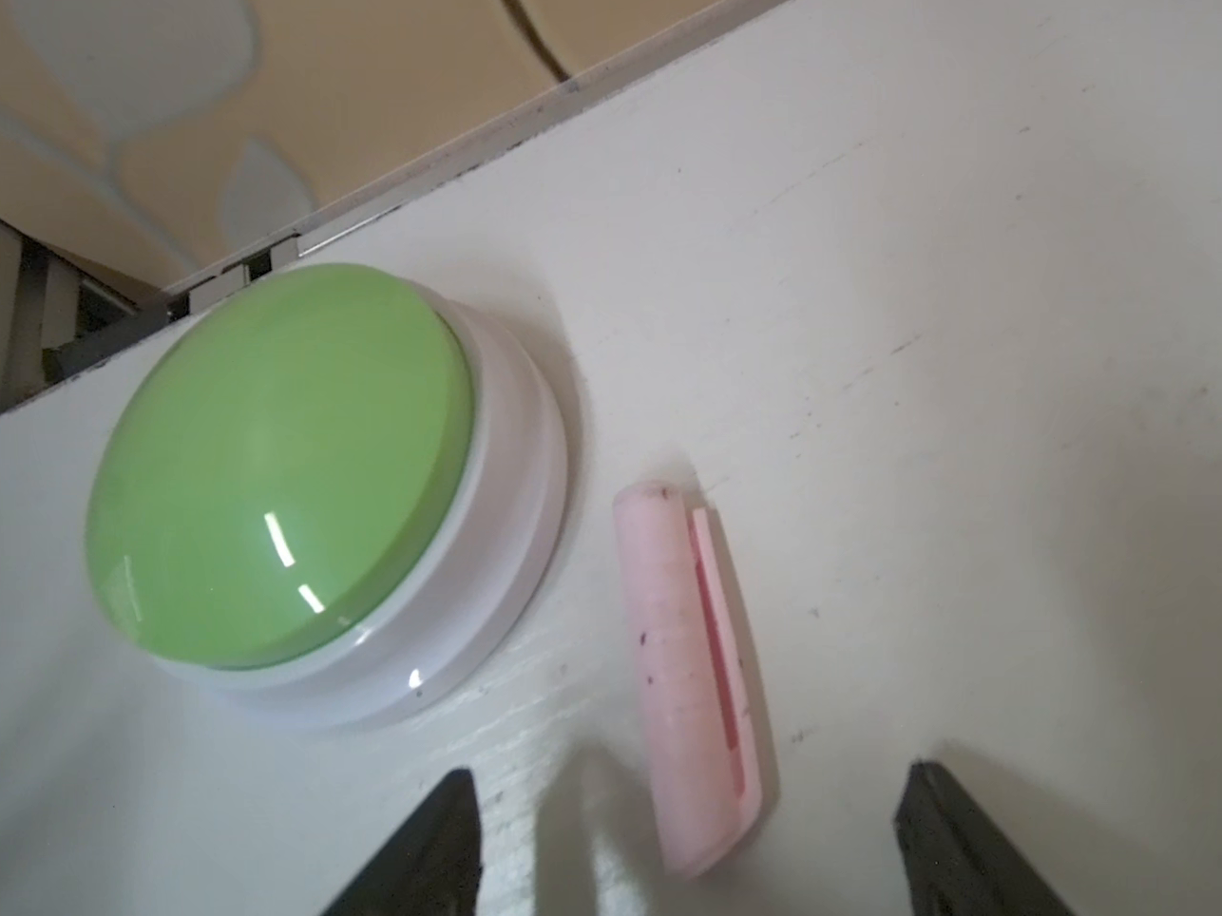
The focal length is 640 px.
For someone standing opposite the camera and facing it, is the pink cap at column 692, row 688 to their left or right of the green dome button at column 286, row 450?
Left

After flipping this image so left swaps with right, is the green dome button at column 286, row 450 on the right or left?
Right

